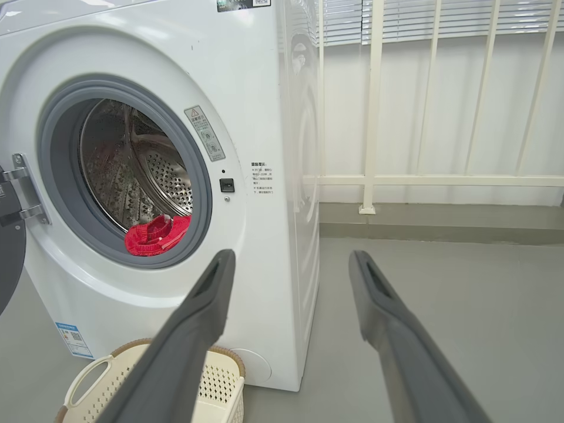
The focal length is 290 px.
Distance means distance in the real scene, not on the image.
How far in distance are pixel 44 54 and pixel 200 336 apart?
55.0 cm

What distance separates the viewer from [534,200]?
1.25 metres

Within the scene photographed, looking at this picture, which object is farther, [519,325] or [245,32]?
[519,325]

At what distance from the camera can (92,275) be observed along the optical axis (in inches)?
22.79

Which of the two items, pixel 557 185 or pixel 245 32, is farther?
pixel 557 185

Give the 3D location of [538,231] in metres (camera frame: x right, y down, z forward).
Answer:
(0.996, 0.079, 1.086)

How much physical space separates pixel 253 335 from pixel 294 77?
44.6 cm

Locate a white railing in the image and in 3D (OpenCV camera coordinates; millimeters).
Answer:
[466, 177], at (738, -138, 1140)

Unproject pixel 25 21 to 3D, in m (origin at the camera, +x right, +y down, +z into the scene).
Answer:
(-0.369, -0.274, 0.386)

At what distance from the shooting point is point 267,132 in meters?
0.38

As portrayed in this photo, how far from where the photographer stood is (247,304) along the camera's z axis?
50.0 centimetres

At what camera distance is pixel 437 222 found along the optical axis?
118.6cm

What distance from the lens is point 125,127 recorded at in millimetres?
727

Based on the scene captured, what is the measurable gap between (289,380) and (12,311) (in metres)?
0.98

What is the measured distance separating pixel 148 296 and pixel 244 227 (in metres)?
0.28

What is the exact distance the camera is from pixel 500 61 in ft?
3.40

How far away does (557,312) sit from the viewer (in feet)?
2.42

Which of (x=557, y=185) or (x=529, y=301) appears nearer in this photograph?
(x=529, y=301)
